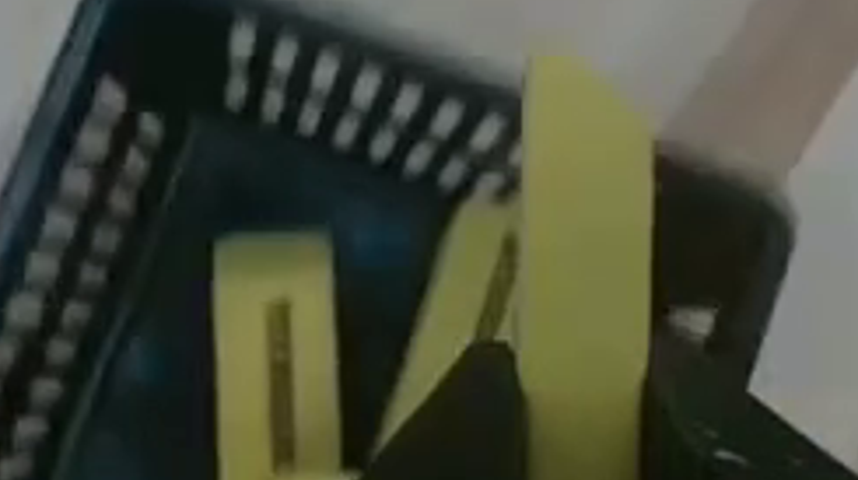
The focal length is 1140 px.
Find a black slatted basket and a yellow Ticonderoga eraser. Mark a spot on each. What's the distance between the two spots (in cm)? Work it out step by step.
Black slatted basket: pixel (236, 113), depth ≈ 20.7 cm
Yellow Ticonderoga eraser: pixel (274, 268), depth ≈ 21.0 cm
Offset in the image plane ≈ 2.9 cm
Depth offset = 21.0 - 20.7 = 0.3 cm
Total distance = sqrt(offset in the image plane^2 + depth offset^2) = sqrt(2.9^2 + 0.3^2) = 2.9 cm
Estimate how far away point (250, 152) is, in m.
0.218
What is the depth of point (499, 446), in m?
0.082
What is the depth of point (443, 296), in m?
0.203
